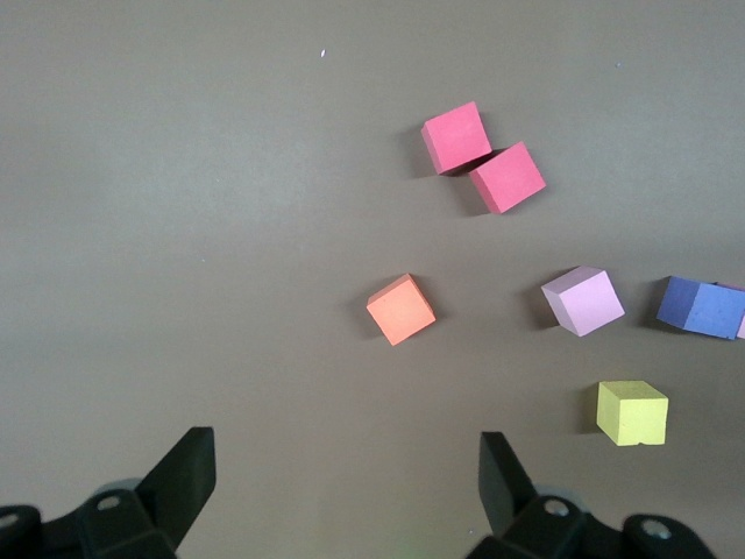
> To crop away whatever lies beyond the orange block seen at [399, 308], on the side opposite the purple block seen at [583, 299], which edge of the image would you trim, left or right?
left
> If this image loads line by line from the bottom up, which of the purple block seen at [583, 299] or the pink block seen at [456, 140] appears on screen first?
the purple block
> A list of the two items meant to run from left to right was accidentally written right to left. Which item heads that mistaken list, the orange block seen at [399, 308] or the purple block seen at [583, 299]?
the purple block
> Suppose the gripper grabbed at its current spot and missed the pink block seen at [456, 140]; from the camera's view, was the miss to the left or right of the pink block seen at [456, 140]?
left
